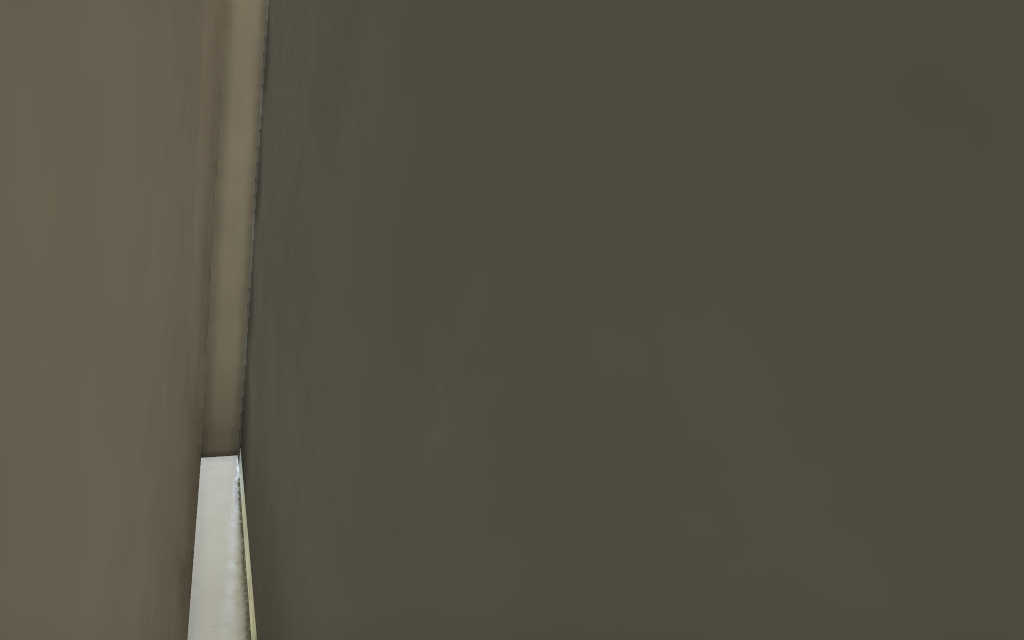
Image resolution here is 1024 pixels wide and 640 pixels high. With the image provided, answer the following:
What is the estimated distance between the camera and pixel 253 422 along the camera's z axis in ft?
5.391

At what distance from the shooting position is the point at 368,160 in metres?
0.512

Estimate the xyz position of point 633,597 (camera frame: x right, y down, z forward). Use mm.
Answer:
(39, 89, 172)

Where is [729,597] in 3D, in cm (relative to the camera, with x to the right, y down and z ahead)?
(5.7, 7.3, 14.1)

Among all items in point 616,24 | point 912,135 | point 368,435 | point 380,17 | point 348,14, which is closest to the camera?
point 912,135

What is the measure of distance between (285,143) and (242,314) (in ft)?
4.240

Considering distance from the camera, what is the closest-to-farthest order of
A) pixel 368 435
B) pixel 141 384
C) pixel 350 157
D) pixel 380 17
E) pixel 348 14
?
pixel 141 384
pixel 368 435
pixel 380 17
pixel 350 157
pixel 348 14

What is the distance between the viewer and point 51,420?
72 millimetres

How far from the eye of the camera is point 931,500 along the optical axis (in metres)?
0.103

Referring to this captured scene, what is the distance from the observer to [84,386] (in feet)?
0.296

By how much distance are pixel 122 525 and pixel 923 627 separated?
18.6cm

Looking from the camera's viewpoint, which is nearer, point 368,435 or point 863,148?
point 863,148

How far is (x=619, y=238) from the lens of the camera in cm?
18.6

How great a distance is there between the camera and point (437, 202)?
0.344m

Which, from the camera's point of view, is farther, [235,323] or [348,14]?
[235,323]

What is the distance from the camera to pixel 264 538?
46.78 inches

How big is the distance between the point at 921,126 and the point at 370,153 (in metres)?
0.469

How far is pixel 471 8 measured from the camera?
31.1 centimetres

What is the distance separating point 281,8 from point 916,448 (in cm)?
178.2

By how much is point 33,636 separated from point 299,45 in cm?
120.2

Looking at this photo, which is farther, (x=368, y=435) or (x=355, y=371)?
(x=355, y=371)

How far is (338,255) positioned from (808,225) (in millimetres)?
561

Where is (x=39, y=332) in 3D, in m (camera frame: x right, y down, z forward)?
(-0.057, 0.002, 0.065)
